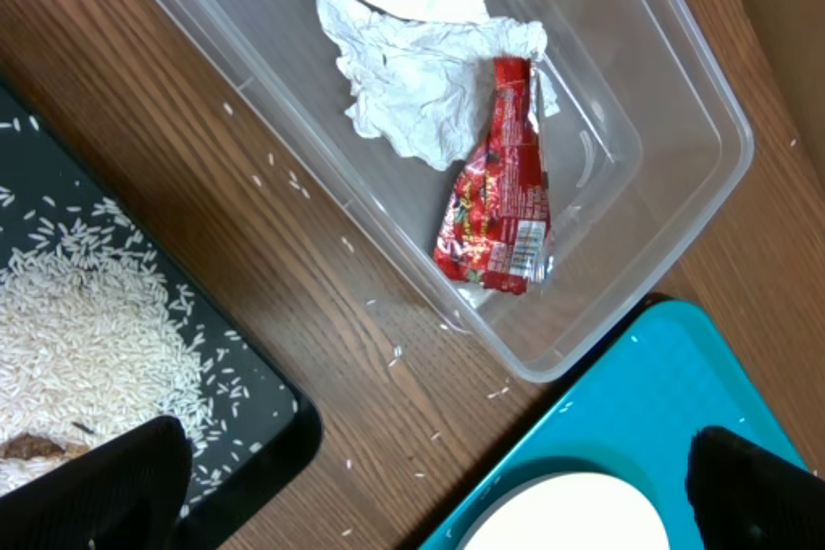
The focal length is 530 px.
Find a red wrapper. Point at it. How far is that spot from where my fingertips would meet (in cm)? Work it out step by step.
Where the fingertips would meet: pixel (435, 447), depth: about 9.5 cm
Red wrapper: pixel (494, 233), depth: about 31.4 cm
Forward = object depth - fingertip depth = 31.4 - 9.5 = 21.9 cm
Right of the fingertips: about 3.3 cm
Down from the fingertips: about -5.1 cm
Total distance = sqrt(forward^2 + right^2 + down^2) = sqrt(21.9^2 + 3.3^2 + (-5.1)^2) = 22.7 cm
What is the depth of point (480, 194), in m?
0.312
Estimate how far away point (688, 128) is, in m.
0.293
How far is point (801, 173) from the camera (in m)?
0.441
